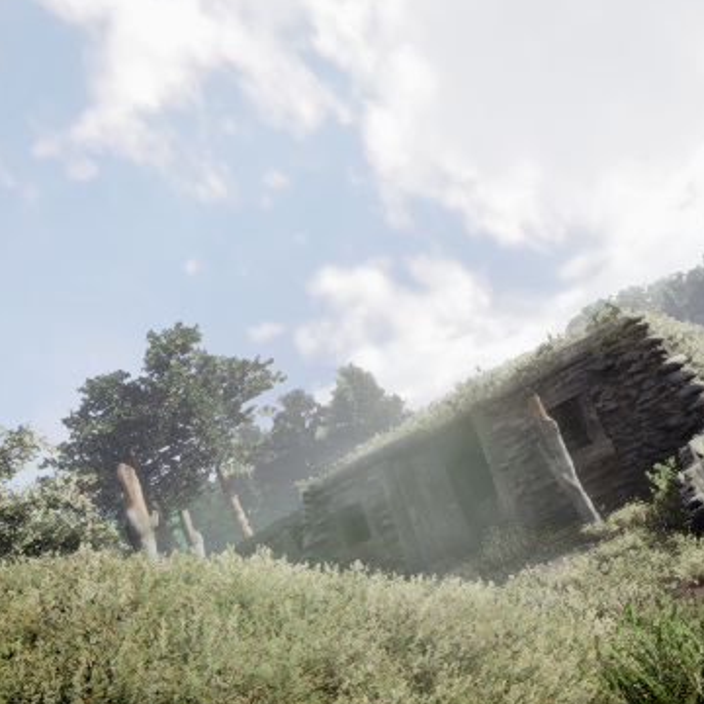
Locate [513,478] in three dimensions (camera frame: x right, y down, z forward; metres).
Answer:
(3.01, 2.38, 11.11)

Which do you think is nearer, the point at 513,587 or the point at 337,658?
the point at 337,658

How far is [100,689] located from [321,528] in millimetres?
12618

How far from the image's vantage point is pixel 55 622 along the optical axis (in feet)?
7.41

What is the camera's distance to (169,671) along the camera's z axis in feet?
7.19

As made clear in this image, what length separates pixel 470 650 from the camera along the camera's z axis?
297 cm

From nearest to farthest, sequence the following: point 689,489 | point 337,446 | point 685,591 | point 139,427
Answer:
1. point 685,591
2. point 689,489
3. point 139,427
4. point 337,446

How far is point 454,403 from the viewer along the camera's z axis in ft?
39.5

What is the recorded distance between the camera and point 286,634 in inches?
101

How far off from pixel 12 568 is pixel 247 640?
136cm

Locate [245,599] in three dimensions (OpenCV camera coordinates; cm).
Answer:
(-51, 124, 306)

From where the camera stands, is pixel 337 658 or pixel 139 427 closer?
pixel 337 658

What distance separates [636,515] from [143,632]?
25.5 ft

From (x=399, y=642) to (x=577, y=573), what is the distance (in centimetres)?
473

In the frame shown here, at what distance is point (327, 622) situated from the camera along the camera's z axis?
113 inches

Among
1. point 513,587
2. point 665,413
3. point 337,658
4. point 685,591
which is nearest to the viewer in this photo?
point 337,658

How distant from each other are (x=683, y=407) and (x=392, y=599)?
24.7 ft

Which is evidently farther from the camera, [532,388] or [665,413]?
[532,388]

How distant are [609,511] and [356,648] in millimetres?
7251

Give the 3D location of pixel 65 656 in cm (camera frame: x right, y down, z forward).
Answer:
(-91, 100, 206)

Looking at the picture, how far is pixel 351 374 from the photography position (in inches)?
2167

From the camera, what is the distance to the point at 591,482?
10066mm

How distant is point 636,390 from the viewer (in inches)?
382
